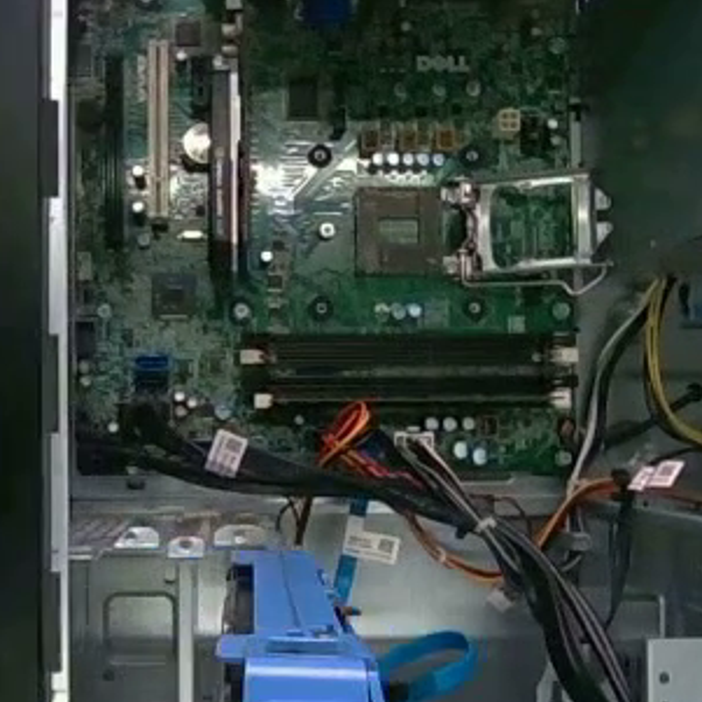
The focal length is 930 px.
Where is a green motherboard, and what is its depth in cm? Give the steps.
Location: (341, 302)
Opposite edges: (318, 428), (328, 27)
Size in pixels = sqrt((328 - 318)**2 + (428 - 27)**2) = 401 px
Real size ~ 19.8 cm
Distance = focal length * real size / size in pixels = 930 * 19.8 / 401 = 45.9 cm
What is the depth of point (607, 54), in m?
0.43
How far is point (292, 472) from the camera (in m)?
0.38
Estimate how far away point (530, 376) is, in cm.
44.4
